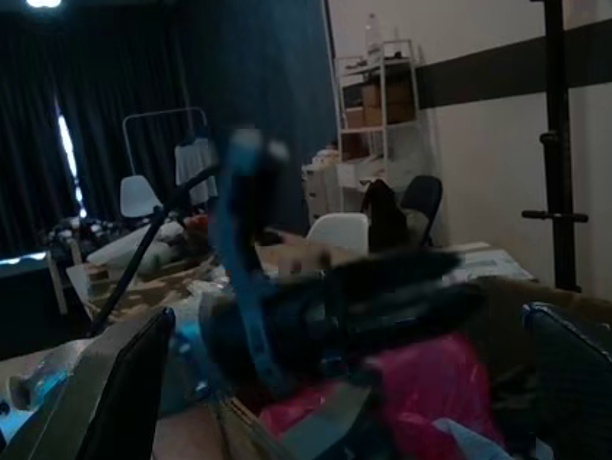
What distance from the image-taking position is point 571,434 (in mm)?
91

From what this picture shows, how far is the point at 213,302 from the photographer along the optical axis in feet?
0.99

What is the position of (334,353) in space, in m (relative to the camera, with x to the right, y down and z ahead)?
(0.013, 0.058, 0.278)

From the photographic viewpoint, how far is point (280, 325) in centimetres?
28.1

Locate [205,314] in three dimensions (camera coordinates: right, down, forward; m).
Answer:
(-0.051, 0.043, 0.300)

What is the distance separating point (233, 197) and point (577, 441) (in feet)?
0.67

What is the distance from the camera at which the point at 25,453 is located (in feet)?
0.23

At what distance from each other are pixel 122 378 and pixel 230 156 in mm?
200

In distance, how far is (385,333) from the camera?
0.903 feet

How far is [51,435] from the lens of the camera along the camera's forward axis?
2.80 inches

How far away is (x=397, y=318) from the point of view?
27.5 centimetres

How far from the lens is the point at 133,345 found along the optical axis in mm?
92

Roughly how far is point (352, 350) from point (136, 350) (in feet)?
0.64

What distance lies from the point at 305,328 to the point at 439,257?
7.6 centimetres

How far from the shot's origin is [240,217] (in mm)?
276

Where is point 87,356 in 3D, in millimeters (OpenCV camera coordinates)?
(-33, 19, 88)
